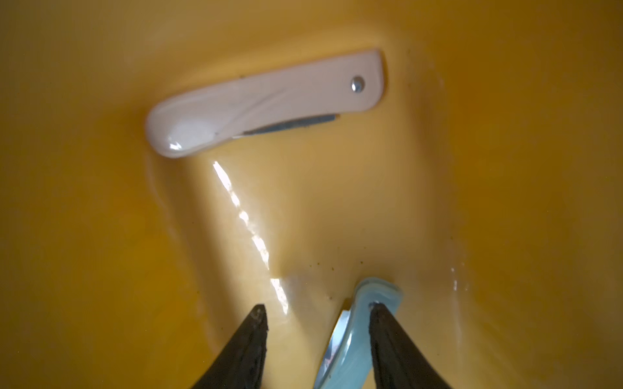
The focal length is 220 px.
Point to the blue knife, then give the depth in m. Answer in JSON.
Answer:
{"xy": [358, 338], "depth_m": 0.114}

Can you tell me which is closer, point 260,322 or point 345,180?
point 260,322

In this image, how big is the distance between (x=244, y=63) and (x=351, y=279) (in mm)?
109

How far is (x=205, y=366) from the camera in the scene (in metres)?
0.111

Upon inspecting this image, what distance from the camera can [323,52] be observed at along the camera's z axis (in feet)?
0.310

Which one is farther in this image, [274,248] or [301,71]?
[274,248]

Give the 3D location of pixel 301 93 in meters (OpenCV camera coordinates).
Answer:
(-0.004, -0.040, 0.093)

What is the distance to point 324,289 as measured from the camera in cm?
11.8

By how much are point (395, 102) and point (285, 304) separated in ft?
0.362

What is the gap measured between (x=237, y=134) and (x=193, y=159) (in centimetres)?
2.6

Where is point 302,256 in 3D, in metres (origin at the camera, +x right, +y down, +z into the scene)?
(-0.004, 0.030, 0.114)

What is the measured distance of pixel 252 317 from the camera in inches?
3.32

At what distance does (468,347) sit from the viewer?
0.124m

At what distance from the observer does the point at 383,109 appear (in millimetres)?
101

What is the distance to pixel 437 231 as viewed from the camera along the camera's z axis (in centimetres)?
11.2

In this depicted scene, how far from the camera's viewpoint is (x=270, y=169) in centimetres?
10.5

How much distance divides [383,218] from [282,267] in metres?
0.057
